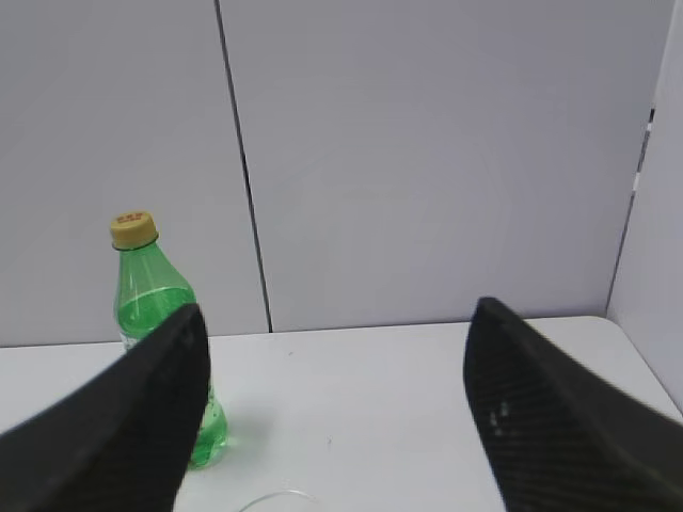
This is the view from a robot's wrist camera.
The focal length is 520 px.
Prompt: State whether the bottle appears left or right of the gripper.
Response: left

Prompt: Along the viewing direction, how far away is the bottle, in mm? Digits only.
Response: 358

